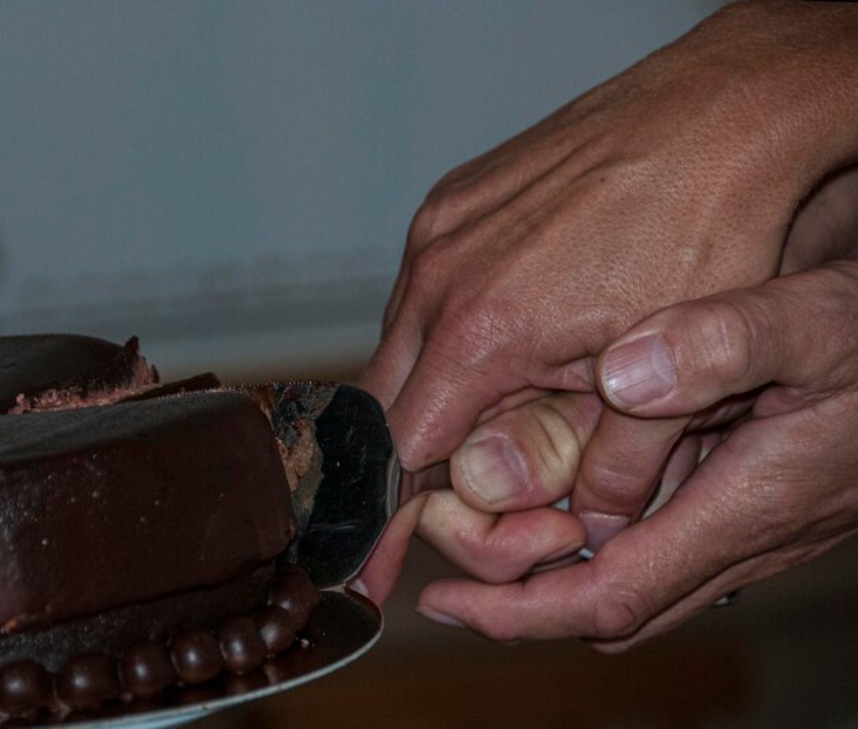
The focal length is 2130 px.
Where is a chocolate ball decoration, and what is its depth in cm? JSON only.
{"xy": [295, 594], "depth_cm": 49.9}
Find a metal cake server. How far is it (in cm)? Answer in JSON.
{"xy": [333, 473], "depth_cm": 55.9}
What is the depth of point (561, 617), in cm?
62.4
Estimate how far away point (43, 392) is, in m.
0.505
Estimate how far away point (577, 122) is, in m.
0.620
